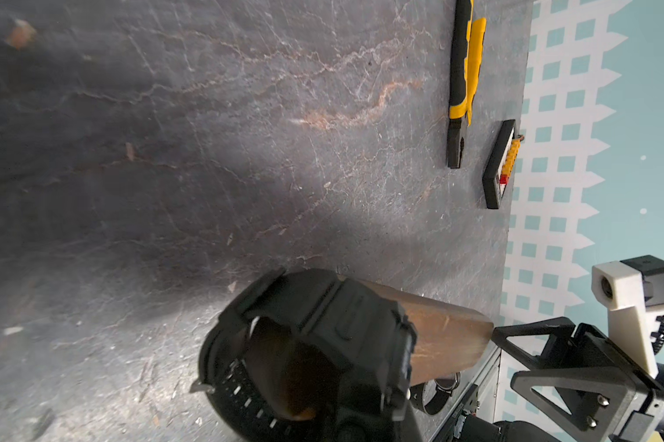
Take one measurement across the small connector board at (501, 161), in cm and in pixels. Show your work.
Actual size ≈ 15.1 cm
Opposite edges: (487, 205), (515, 120)
Size in the image = √((515 - 487)² + (205 - 120)²) = 89 px
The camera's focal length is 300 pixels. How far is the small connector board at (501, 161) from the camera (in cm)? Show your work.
Distance from the camera = focal length × actual size / size in the image = 300 × 15.1 / 89 = 50.9 cm
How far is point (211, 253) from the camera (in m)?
0.148
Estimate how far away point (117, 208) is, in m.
0.117
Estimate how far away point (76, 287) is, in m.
0.110
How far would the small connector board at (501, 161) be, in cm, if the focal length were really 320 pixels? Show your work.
Distance from the camera = focal length × actual size / size in the image = 320 × 15.1 / 89 = 54.3 cm
